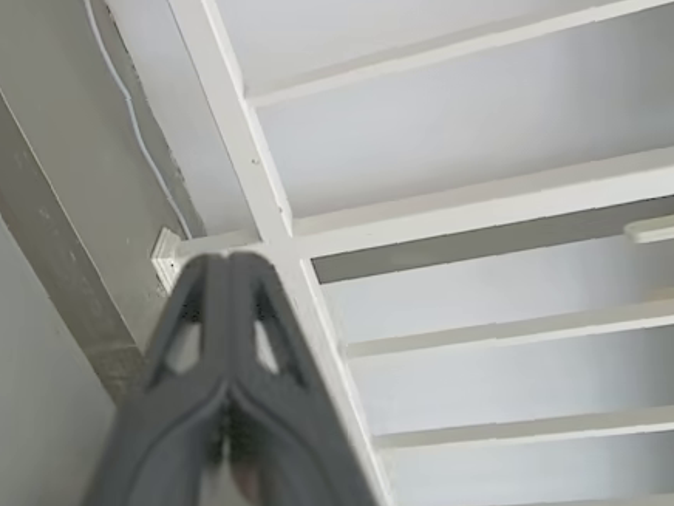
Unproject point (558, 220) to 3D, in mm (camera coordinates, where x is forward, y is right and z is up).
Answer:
(1093, 294, 45)

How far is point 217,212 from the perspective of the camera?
1.15 m

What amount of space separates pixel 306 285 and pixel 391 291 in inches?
11.02

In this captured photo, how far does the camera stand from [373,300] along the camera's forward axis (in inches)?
47.75

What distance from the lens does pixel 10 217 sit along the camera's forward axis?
2.451 ft

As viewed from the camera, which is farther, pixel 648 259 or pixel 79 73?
pixel 648 259

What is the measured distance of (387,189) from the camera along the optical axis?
1149 mm

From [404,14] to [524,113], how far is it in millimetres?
217

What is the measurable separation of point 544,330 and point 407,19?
43.0 cm

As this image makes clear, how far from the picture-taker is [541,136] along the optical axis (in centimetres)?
110.3

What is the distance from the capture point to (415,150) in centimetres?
111.7

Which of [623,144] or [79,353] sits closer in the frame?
[79,353]

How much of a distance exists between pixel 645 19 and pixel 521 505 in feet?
2.31

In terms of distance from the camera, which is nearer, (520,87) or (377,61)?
(377,61)

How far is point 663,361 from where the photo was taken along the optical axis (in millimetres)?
1191

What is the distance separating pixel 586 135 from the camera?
1099 mm

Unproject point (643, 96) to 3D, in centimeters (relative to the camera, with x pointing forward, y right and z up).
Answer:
(106.4, 39.4, 20.5)

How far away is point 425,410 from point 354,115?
0.50m

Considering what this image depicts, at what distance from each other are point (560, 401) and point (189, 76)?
0.75 metres

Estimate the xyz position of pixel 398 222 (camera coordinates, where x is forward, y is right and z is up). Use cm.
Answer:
(90.6, 6.8, 3.7)

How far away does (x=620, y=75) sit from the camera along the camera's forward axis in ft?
3.43
